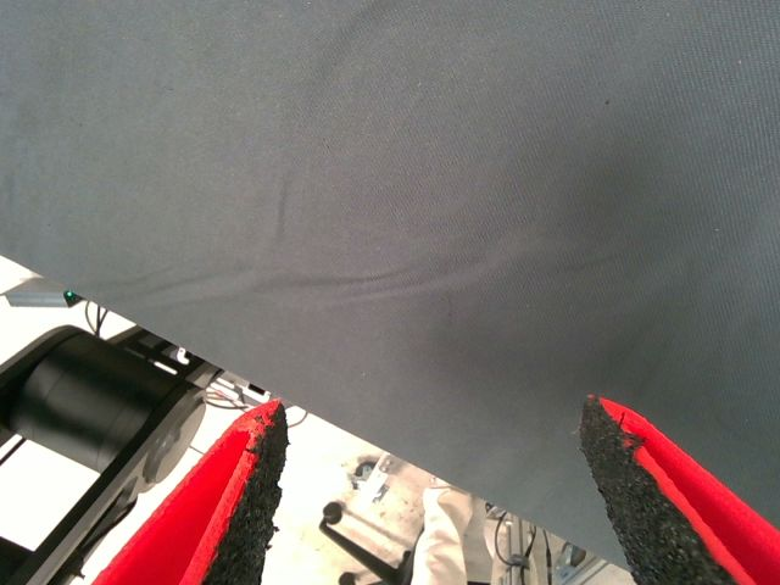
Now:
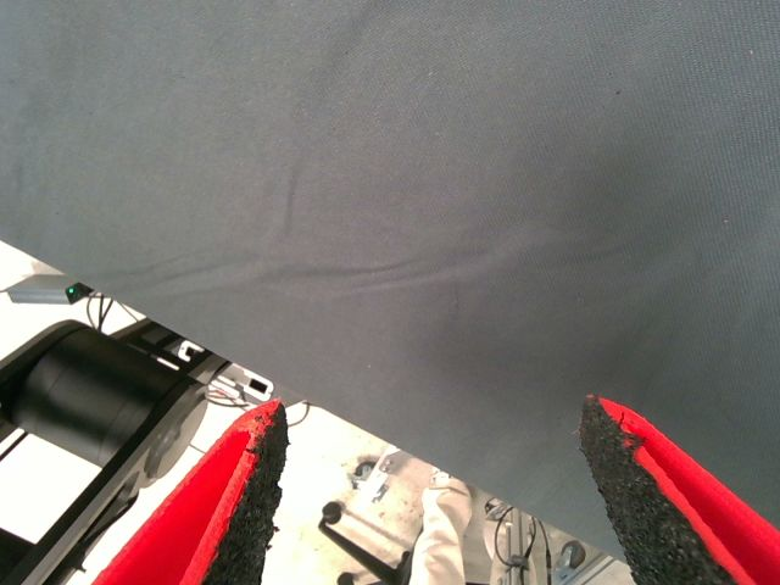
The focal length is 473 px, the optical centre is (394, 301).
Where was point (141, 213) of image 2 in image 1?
[133, 224]
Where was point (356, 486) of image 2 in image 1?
[356, 487]
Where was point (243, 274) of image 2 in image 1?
[235, 284]
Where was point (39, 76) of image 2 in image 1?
[28, 88]
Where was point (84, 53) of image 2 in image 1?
[73, 64]
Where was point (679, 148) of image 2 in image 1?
[669, 157]
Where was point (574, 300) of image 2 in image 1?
[567, 308]
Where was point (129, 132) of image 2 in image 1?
[120, 143]
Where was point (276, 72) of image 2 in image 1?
[265, 83]
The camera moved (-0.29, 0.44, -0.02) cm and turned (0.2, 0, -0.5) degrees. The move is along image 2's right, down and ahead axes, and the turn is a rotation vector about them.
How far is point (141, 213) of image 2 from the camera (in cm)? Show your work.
Match in image 1: (133, 224)
Lens distortion: small
Corrected for the turn = (133, 224) rotated by (-0.2, 0, 0.5) degrees = (134, 223)
Disparity in y = 223 - 213 = 10 px
Pixels from centre = 223 - 301 = -78 px
Depth = (focal length * move down - pixels from centre * move ahead) / disparity = (473 * 0.44 - (-78) * (-0.02)) / 10 = (208.12 - 1.56) / 10 = 206.56 / 10 = 20.7 cm
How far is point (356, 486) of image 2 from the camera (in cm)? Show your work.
Match in image 1: (356, 487)
Lens distortion: small
Corrected for the turn = (356, 487) rotated by (-0.2, 0, 0.5) degrees = (354, 489)
Disparity in y = 489 - 486 = 3 px, too small to triangulate
Depth: about 164.0 cm
